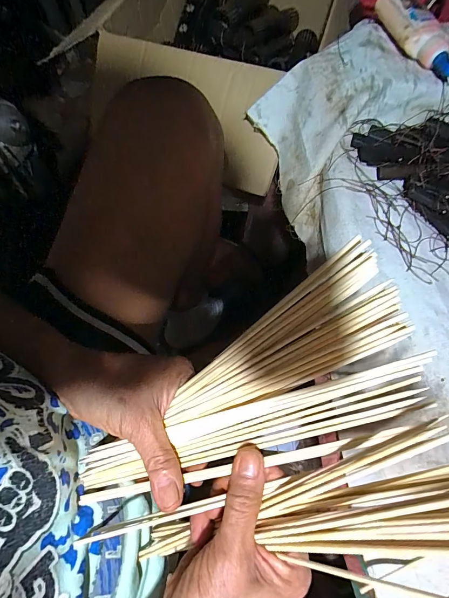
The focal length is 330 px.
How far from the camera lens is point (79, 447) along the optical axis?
253 mm

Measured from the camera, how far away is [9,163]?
856 mm

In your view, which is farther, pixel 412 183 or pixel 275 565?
pixel 412 183

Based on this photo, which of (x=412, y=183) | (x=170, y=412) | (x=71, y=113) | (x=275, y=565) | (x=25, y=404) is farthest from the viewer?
(x=71, y=113)

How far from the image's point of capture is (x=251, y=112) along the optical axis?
41.5 cm

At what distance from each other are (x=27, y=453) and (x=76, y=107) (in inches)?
53.45

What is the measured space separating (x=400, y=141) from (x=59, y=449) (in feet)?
1.36

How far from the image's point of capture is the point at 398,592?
209 mm

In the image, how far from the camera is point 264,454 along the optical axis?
20.8cm

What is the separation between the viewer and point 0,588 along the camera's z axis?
0.569 ft

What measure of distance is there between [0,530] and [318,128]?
432 mm

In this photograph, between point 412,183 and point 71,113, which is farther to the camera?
point 71,113

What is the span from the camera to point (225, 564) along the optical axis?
0.17 m

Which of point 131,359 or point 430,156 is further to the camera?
point 430,156

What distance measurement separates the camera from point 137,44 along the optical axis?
1.541 ft

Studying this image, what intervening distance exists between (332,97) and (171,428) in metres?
0.37

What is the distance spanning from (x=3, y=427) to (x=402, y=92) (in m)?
0.44

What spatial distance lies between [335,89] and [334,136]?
5.3 cm

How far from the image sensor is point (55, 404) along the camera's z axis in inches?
9.17

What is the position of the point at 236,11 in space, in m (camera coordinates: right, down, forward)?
(0.023, -0.550, 0.648)

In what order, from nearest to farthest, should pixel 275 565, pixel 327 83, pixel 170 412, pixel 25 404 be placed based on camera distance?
pixel 275 565 < pixel 25 404 < pixel 170 412 < pixel 327 83

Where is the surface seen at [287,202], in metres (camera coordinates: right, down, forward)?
(0.074, -0.111, 0.383)

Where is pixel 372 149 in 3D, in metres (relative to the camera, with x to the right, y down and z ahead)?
(0.156, -0.157, 0.349)
